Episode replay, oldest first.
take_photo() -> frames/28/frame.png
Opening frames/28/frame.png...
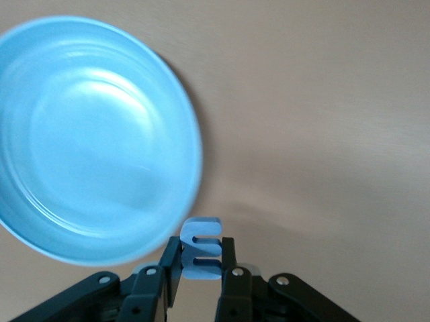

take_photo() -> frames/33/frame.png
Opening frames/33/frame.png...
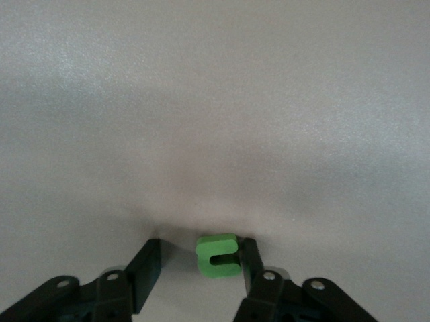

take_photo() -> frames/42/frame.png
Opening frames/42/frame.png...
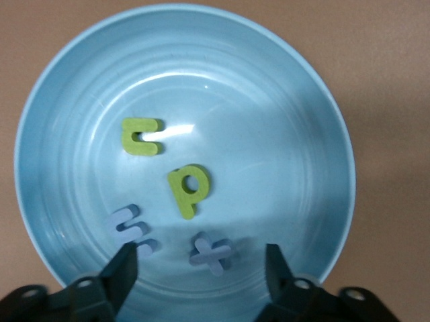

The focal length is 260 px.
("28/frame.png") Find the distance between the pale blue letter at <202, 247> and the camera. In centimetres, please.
15.0 centimeters
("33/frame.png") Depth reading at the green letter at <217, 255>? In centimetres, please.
15.2 centimeters
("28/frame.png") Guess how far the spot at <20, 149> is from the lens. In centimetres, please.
23.1 centimeters
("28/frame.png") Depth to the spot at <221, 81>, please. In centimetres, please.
21.1 centimeters
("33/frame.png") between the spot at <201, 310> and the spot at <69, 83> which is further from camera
The spot at <201, 310>
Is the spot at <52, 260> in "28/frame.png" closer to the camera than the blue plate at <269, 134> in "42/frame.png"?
No
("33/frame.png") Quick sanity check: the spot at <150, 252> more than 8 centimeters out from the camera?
Yes
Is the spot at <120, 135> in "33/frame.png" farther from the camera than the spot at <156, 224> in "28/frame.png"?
No
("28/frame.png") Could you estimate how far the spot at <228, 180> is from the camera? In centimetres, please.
22.6 centimeters
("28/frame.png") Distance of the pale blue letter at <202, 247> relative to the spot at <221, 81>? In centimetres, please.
13.1 centimeters
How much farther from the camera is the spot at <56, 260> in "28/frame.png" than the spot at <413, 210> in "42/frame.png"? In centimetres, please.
9.8 centimeters
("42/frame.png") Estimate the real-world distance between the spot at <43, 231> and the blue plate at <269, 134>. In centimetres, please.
15.8 centimeters
